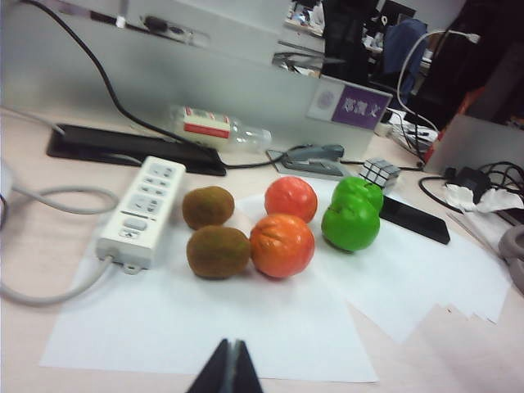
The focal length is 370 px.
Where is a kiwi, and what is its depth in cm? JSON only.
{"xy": [217, 250], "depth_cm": 38.4}
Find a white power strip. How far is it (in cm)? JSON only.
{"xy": [129, 237], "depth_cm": 38.0}
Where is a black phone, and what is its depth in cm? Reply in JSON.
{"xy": [412, 219], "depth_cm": 68.0}
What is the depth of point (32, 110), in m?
0.618
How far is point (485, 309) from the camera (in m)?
0.524
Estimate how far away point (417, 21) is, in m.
3.417
